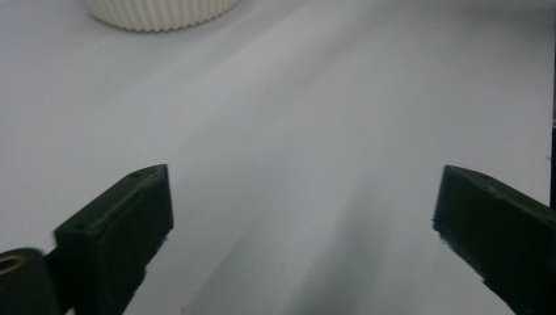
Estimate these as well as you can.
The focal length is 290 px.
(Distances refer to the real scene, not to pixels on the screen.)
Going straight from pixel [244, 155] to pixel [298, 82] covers 7.4 cm.
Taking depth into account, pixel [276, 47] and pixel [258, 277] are 17.2 cm apart.
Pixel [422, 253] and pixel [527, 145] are 11.5 cm apart.
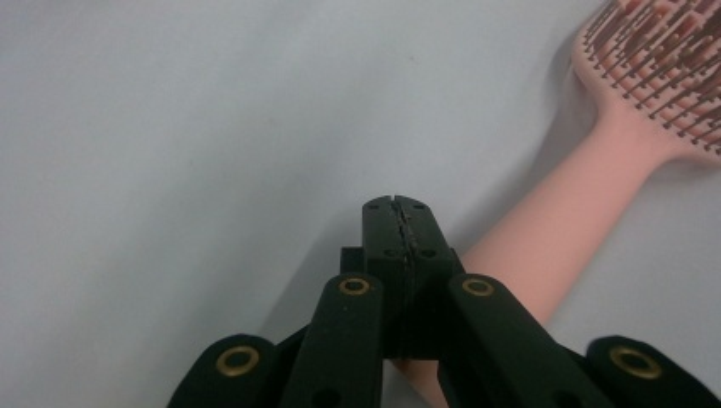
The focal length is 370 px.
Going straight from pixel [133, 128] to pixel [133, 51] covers 3.5 cm.
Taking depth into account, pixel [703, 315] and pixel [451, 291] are 10.5 cm apart.
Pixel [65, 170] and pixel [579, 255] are 17.2 cm apart.
